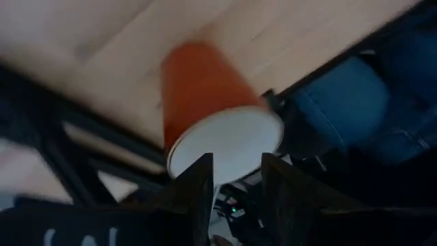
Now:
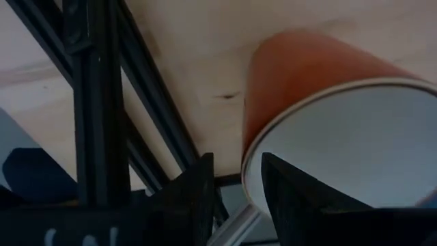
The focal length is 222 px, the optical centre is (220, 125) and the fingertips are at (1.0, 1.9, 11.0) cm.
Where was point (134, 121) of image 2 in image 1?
[93, 150]
